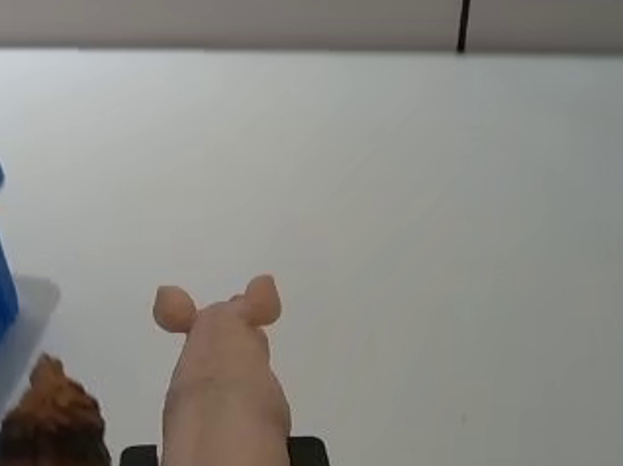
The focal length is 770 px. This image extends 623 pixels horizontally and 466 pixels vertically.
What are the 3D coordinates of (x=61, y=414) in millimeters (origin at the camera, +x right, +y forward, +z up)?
(-65, 194, -48)

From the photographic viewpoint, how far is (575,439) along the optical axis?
0.28 m

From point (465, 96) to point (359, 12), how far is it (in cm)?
9.2

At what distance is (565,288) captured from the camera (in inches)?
13.19

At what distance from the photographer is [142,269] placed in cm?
34.7

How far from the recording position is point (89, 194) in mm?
394

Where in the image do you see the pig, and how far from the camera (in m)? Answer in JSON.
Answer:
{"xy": [222, 390], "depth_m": 0.166}

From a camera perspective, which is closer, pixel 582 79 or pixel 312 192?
pixel 312 192

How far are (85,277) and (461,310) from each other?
0.541 ft

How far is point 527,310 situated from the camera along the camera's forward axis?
32.5 cm

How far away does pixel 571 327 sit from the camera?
0.32 metres

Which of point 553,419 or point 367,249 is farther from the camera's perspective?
point 367,249

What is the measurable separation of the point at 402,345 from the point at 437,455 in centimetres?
5.2

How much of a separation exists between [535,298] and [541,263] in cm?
2.3

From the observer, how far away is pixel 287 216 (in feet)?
1.24

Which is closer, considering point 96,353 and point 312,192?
point 96,353

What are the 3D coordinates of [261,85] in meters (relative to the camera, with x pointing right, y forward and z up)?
(-0.032, 0.482, 0.091)

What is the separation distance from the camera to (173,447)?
0.16 metres
